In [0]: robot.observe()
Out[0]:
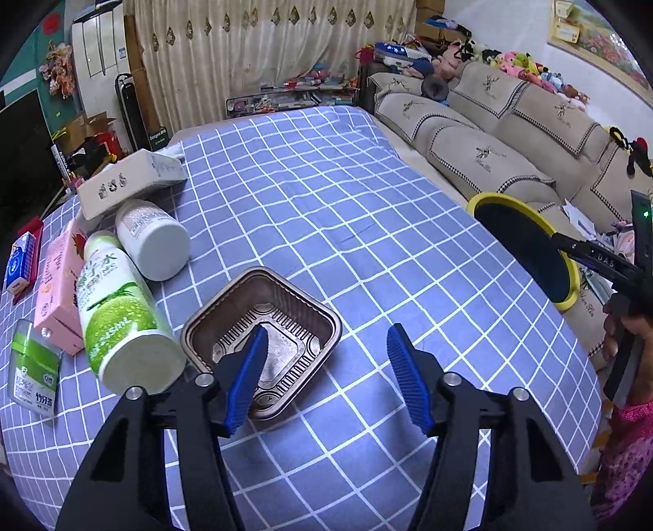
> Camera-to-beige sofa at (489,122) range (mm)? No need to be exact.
From the viewpoint of this photo, the beige sofa at (489,122) is 1309 millimetres away.
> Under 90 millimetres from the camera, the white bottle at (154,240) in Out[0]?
nope
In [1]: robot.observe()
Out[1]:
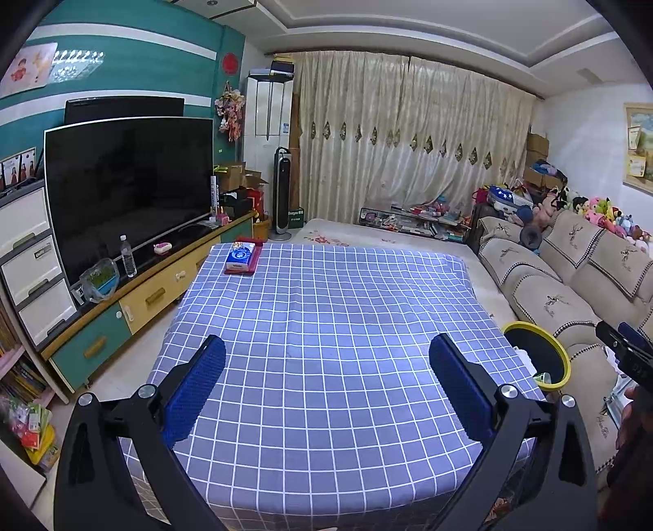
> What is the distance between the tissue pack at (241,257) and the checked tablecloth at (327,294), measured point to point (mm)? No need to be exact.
The distance from the tissue pack at (241,257) to the checked tablecloth at (327,294) is 213 millimetres.
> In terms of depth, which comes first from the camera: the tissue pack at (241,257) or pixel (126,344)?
Looking at the tissue pack at (241,257) and pixel (126,344), the camera sits closer to the tissue pack at (241,257).
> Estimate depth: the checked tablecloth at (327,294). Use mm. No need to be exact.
The z-distance from the camera to the checked tablecloth at (327,294) is 504 millimetres.
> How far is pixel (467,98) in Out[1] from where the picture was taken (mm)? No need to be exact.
Looking through the camera, pixel (467,98) in Out[1] is about 2097 millimetres away.
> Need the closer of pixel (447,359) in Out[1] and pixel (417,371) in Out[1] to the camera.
Between pixel (417,371) in Out[1] and pixel (447,359) in Out[1], the nearer to the camera turns out to be pixel (447,359) in Out[1].
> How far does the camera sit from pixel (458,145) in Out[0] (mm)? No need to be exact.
The estimated depth of pixel (458,145) in Out[0] from the camera is 1093 millimetres.
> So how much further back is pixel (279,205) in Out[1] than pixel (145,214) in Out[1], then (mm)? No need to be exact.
Pixel (279,205) in Out[1] is more remote from the camera than pixel (145,214) in Out[1] by 1245 millimetres.
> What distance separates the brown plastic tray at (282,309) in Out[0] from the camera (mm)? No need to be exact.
The distance from the camera to the brown plastic tray at (282,309) in Out[0] is 155 millimetres.
